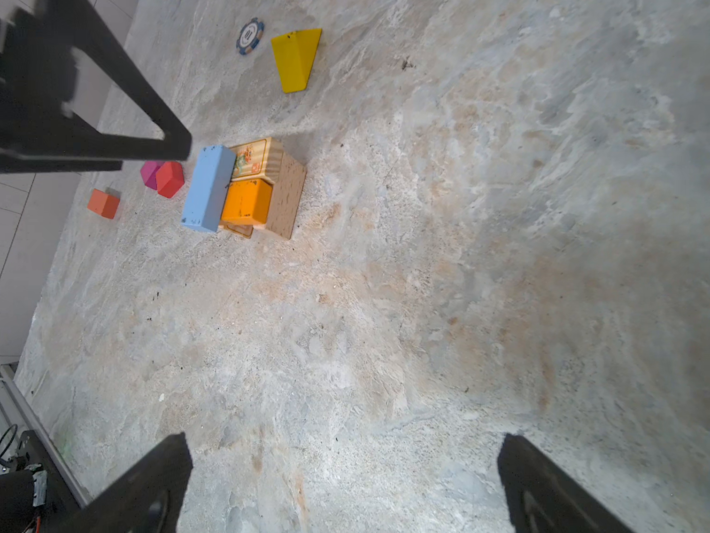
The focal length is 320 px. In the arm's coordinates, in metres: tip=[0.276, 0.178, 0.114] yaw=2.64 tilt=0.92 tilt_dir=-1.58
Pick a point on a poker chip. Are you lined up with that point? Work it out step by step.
Poker chip: pixel (250, 36)
Spot straight below the gripper: (434, 419)
Gap right in the picture ≈ -0.167 m
Gap up in the picture ≈ 0.363 m
Picture right, in the arm's axes = (cos(yaw), sin(yaw)) = (cos(2.64), sin(2.64)) = (-0.877, 0.481)
Picture up, in the arm's axes = (-sin(yaw), cos(yaw)) = (-0.481, -0.877)
Move = gap right × picture right + gap up × picture up = -0.167 × (-0.877, 0.481) + 0.363 × (-0.481, -0.877) = (-0.028, -0.399) m
Goal = tip + move = (0.276, 0.178) + (-0.028, -0.399) = (0.248, -0.221) m
Distance to move = √((-0.028)² + (-0.399)²) = 0.400 m
Lined up (within 0.02 m)? 0.400 ≥ 0.02, so no
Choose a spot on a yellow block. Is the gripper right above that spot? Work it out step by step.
Yellow block: pixel (296, 60)
Spot straight below the gripper: (434, 419)
Gap right in the picture ≈ -0.089 m
Gap up in the picture ≈ 0.272 m
Picture right, in the arm's axes = (cos(yaw), sin(yaw)) = (cos(2.64), sin(2.64)) = (-0.877, 0.481)
Picture up, in the arm's axes = (-sin(yaw), cos(yaw)) = (-0.481, -0.877)
Move = gap right × picture right + gap up × picture up = -0.089 × (-0.877, 0.481) + 0.272 × (-0.481, -0.877) = (-0.053, -0.281) m
Goal = tip + move = (0.276, 0.178) + (-0.053, -0.281) = (0.223, -0.103) m
Distance to move = √((-0.053)² + (-0.281)²) = 0.286 m
Lined up (within 0.02 m)? 0.286 ≥ 0.02, so no
